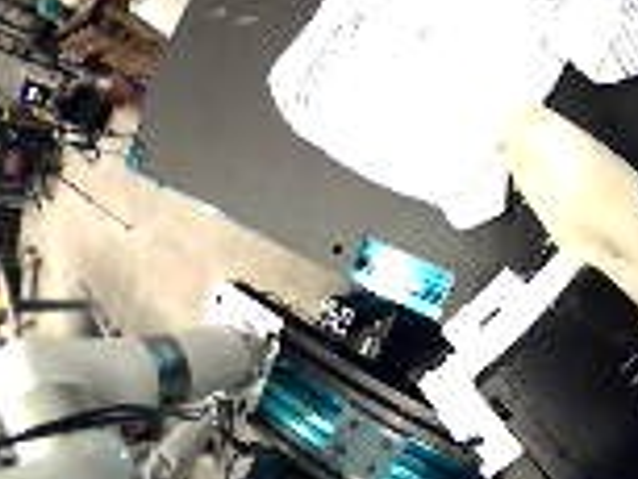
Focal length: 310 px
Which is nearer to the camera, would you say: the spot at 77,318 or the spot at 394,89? I'd say the spot at 394,89.
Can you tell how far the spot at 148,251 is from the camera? It's roughly 181.2 cm from the lens.
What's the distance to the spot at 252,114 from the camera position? Close to 39.8 cm.
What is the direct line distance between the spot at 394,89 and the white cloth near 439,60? Looks like 5.4 cm.
